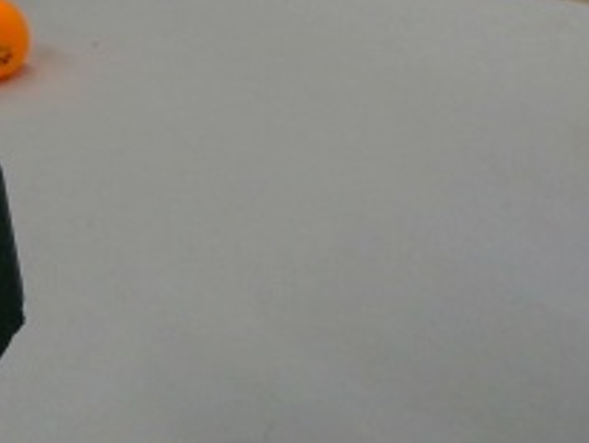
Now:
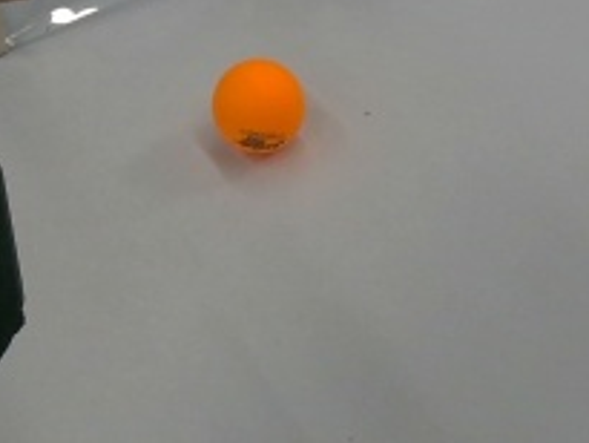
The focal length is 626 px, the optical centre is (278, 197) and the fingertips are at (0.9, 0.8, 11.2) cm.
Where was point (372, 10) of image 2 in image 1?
out of view
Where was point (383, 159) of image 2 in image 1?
[110, 66]
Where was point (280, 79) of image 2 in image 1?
[1, 5]
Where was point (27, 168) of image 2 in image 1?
out of view
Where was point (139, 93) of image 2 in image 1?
out of view
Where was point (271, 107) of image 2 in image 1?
out of view
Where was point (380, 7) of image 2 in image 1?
out of view
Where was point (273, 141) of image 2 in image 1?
[1, 54]
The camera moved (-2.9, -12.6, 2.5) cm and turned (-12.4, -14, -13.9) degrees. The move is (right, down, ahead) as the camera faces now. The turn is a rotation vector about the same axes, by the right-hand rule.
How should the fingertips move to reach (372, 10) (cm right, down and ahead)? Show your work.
Same point in image 1: out of view, so can't triangulate
Depth by eye ~ 34.9 cm
Right of the camera = (x - centre x) * depth / focal length = (372 - 278) * 34.9 / 626 = 5.2 cm
Down from the camera = (y - centre y) * depth / focal length = (10 - 197) * 34.9 / 626 = -10.4 cm
Offset = (right, down, depth) - fingertips = (5.2, -10.4, 34.9) - (0.9, 0.8, 11.2) = (4.3, -11.2, 23.7) cm
Between the fingers? no
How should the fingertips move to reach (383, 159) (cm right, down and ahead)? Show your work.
Same point in image 1: (110, 66)
Lens distortion: small
Without the rotation = (110, 66) rotated by (12.4, 14, 13.9) degrees = (314, -98)
Parallax in y = -98 - 159 = -257 px
Pixels from centre = -98 - 197 = -295 px
Depth = (focal length * move down - pixels from centre * move ahead) / parallax = (626 * (-12.6) - (-295) * 2.5) / (-257) = (-7887.6 - (-737.5)) / (-257) = -7150.1 / (-257) = 27.8 cm
Right of the camera = (x - centre x) * depth / focal length = (383 - 278) * 27.8 / 626 = 4.7 cm
Down from the camera = (y - centre y) * depth / focal length = (159 - 197) * 27.8 / 626 = -1.7 cm
Offset = (right, down, depth) - fingertips = (4.7, -1.7, 27.8) - (0.9, 0.8, 11.2) = (3.8, -2.5, 16.6) cm
Between the fingers? no
